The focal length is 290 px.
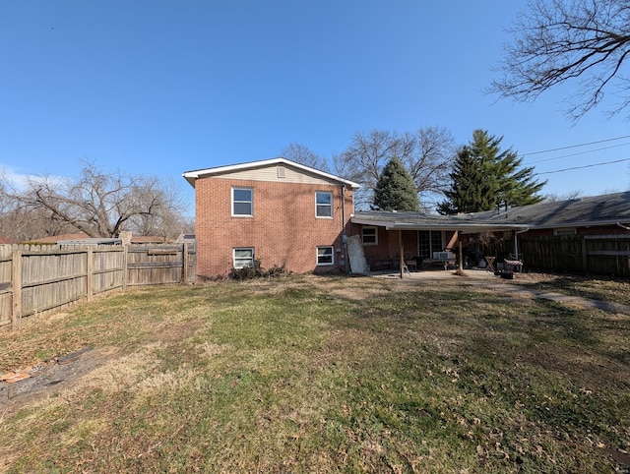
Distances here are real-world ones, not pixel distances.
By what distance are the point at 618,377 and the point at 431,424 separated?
2.72 meters

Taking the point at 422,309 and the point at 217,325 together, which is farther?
the point at 422,309

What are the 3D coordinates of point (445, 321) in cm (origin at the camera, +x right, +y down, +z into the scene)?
(267, 173, 593)

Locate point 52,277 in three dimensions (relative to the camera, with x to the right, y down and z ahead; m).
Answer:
(-5.98, 0.93, 6.60)

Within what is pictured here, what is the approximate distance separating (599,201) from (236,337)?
22.4m

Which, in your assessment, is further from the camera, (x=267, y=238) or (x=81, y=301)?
(x=267, y=238)

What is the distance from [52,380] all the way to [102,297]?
19.3 feet

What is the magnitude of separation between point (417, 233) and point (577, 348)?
12174mm

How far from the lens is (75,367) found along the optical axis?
4.05 meters

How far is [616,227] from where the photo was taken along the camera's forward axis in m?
14.4

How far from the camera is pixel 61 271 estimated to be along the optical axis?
22.6 feet

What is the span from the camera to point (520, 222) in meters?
18.3

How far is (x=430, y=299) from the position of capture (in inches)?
314

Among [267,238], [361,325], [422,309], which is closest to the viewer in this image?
[361,325]

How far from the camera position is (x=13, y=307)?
5.48m

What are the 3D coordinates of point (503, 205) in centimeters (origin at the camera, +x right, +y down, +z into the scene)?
(2047, -347, 3141)

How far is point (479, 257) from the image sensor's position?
16.2 meters

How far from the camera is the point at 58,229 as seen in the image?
97.8 feet

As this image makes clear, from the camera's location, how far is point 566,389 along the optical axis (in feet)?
10.6

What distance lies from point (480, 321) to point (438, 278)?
6311 millimetres

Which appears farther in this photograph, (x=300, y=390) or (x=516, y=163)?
(x=516, y=163)

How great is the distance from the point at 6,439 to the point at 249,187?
11.5m

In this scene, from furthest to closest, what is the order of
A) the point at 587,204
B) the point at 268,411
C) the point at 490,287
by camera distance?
the point at 587,204 > the point at 490,287 > the point at 268,411
